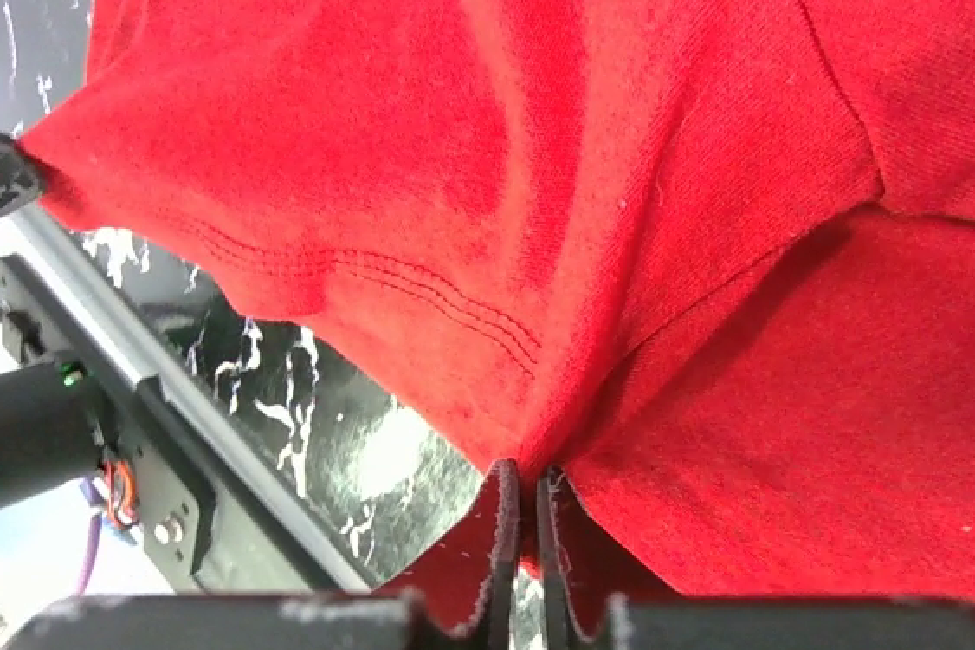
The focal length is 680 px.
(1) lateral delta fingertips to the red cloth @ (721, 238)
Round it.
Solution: Right 4 cm
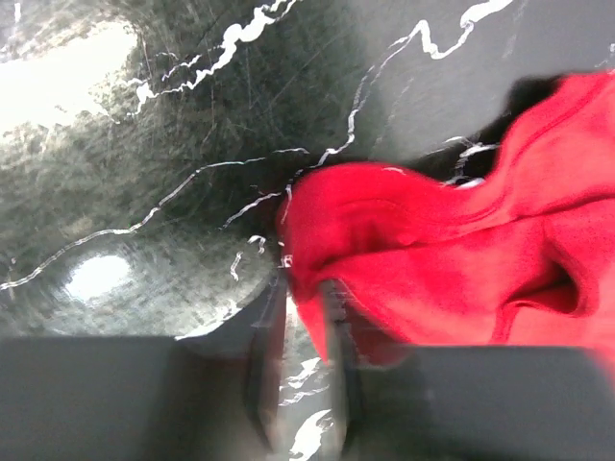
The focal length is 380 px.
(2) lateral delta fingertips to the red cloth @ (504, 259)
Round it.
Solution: Right 10 cm
